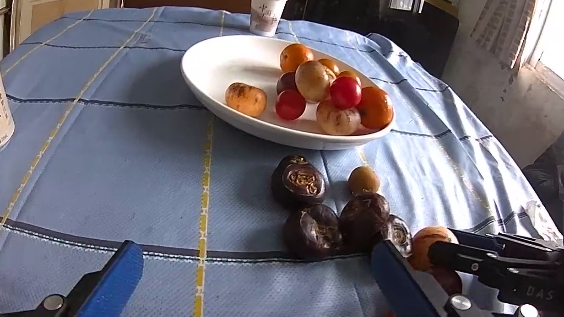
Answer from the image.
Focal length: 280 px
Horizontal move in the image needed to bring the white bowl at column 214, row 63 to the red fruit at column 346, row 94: right.
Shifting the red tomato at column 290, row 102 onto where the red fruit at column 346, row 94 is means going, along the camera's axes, 5 centimetres right, 0 centimetres up and 2 centimetres back.
